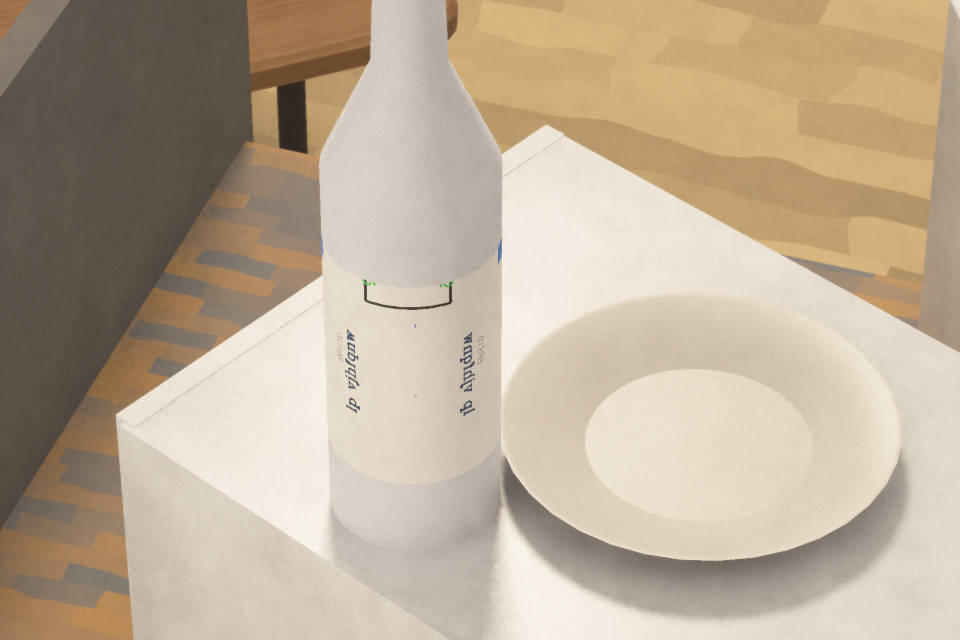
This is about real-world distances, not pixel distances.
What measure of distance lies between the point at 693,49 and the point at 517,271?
7.123 ft

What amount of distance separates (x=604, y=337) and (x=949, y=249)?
351mm

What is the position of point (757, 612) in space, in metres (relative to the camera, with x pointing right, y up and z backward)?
(0.119, -0.126, -1.683)

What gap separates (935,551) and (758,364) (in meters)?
0.137

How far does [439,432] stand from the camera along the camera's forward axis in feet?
5.478

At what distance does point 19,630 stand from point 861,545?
558mm

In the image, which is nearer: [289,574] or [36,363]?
[289,574]

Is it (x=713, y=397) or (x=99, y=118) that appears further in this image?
(x=99, y=118)

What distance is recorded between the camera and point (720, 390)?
178.8 cm

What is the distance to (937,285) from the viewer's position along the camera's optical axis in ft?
6.971

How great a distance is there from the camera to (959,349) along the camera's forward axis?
6.876 ft

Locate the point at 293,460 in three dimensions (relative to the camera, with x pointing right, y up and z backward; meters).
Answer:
(-0.084, -0.063, -1.758)

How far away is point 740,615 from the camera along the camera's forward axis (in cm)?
168.2

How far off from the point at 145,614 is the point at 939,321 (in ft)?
1.692

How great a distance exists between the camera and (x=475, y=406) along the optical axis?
1672 mm

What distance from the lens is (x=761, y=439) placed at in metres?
1.762

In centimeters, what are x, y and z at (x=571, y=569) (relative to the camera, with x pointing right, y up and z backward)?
(4.0, -10.9, -170.4)

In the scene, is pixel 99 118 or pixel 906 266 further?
pixel 906 266

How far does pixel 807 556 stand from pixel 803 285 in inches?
7.31

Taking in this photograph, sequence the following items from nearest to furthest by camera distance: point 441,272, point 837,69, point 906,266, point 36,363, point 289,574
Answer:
1. point 441,272
2. point 289,574
3. point 36,363
4. point 906,266
5. point 837,69

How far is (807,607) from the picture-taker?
5.531 ft

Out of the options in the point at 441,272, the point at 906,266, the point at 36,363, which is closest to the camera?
the point at 441,272

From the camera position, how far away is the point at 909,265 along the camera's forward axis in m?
3.740
